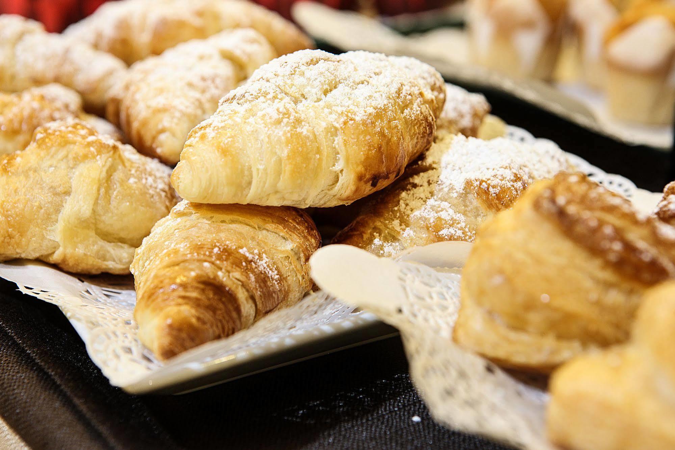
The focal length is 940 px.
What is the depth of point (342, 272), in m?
0.311
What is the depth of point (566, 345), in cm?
28.5
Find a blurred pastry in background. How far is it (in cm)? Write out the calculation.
Location: (451, 192)
Edge pixels: (333, 241), (556, 146)
Size in pixels = √((556 - 333)² + (241 - 146)²) = 242 px
Physical size ≈ 10.0 cm
Depth = focal length × physical size / size in pixels = 940 × 10.0 / 242 = 38.8 cm
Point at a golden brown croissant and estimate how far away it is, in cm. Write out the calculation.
Location: (313, 131)
Edge pixels: (171, 175), (443, 90)
Size in pixels = √((443 - 171)² + (175 - 90)²) = 285 px
Physical size ≈ 11.0 cm
Depth = focal length × physical size / size in pixels = 940 × 11.0 / 285 = 36.3 cm
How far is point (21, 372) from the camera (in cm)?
35.1
